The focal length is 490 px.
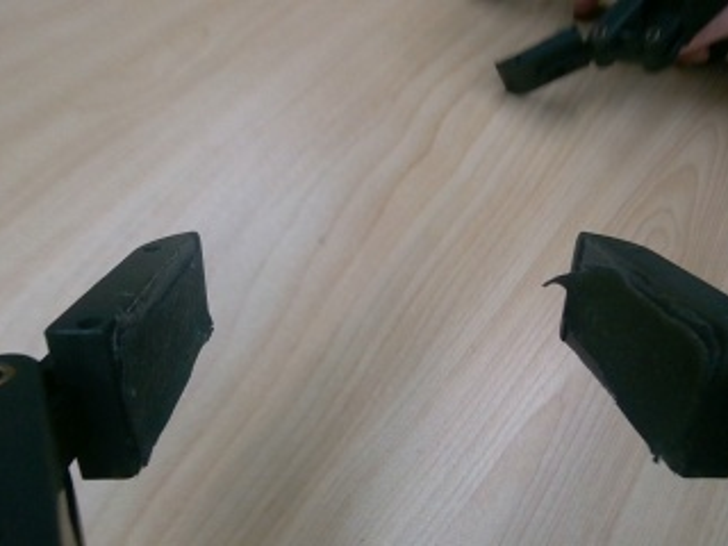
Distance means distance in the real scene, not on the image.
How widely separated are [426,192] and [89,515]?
18.2 centimetres

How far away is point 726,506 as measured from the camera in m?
0.190

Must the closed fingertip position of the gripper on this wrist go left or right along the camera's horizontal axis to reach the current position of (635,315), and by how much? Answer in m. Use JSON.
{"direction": "right", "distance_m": 0.038}

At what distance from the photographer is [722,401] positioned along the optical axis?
71 millimetres

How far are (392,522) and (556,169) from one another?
0.186 meters

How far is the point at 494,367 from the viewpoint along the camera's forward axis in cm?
19.9

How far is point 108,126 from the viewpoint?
217 mm

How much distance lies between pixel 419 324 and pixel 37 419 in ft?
0.509

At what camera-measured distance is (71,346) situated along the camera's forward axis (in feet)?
0.221

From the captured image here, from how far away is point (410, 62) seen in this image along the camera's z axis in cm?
27.2

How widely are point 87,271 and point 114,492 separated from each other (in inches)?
3.22

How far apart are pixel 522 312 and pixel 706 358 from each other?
0.470 ft

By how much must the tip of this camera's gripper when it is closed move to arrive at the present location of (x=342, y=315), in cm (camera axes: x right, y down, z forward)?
(-1.6, 1.0, 8.4)

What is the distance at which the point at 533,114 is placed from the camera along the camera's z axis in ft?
0.888

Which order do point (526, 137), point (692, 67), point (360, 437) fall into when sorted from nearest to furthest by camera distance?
point (360, 437) < point (526, 137) < point (692, 67)

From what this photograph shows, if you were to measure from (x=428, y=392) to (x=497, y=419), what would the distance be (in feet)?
0.092

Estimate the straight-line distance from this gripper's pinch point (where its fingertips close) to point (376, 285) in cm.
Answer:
9.3

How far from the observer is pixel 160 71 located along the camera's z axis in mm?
236

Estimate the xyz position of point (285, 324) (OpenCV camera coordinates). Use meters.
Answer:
(-0.031, 0.020, 0.191)

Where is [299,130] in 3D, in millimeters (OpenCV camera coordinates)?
(-31, -68, 236)

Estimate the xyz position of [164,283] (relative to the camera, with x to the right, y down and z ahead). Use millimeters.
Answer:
(-35, 2, 84)

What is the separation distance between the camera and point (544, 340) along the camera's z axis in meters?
0.208

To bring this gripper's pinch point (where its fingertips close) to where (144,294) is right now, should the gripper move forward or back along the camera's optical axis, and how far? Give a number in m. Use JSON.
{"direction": "back", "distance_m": 0.035}

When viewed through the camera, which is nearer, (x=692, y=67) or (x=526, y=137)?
(x=526, y=137)

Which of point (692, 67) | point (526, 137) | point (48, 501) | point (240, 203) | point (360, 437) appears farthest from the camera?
point (692, 67)

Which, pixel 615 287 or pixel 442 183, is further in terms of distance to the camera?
pixel 442 183

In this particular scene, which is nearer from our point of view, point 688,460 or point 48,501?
point 48,501
